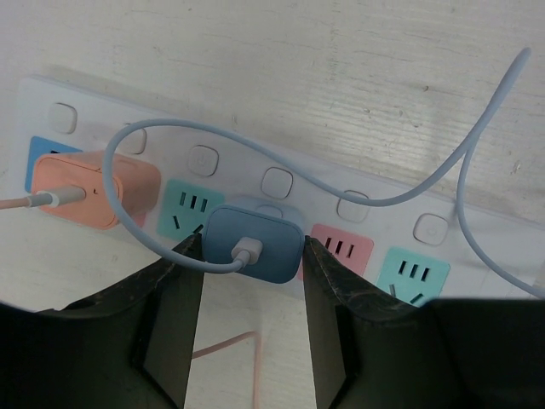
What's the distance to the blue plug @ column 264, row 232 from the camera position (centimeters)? 13.7 centimeters
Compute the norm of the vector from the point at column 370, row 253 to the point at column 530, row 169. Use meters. 0.106 meters
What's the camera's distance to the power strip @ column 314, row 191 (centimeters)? 17.3 centimeters
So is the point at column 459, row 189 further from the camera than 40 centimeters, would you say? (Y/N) N
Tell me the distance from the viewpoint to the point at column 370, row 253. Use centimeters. 17.5 centimeters
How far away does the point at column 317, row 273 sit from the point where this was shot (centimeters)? 10.4 centimeters
